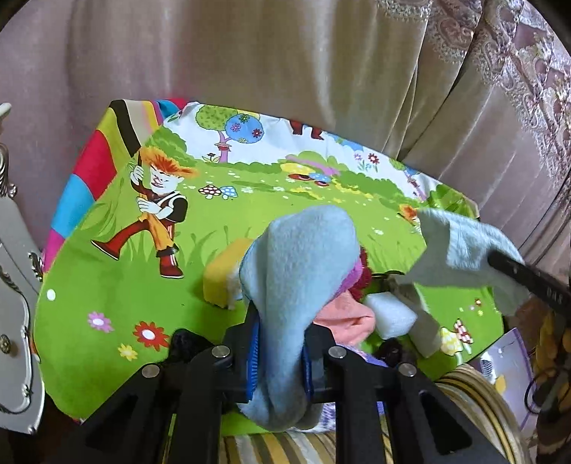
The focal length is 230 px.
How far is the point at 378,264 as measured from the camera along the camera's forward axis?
0.351 metres

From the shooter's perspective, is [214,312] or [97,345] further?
[214,312]

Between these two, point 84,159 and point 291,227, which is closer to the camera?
point 291,227

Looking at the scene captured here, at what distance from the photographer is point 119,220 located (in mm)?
235

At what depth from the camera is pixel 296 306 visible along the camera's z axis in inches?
3.52

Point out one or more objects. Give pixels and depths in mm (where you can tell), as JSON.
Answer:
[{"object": "light blue fleece sock", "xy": [303, 256], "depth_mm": 95}, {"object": "white dresser", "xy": [4, 286]}]

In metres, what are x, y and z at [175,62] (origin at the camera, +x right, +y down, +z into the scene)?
(-0.244, -0.394, 0.386)

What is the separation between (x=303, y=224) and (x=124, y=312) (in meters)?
0.189

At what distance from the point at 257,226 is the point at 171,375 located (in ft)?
0.903

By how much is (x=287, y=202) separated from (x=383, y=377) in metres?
0.351

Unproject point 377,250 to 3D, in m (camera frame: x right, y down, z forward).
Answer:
(0.159, 0.030, 0.381)

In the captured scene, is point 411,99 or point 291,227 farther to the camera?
point 411,99

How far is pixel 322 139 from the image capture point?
611 mm

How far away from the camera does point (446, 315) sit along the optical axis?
31.2 centimetres

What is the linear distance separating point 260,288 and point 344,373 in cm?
5.3

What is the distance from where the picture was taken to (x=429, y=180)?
65.1 cm

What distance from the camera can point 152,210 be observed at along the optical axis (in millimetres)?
289

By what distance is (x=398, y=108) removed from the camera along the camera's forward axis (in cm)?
53.4
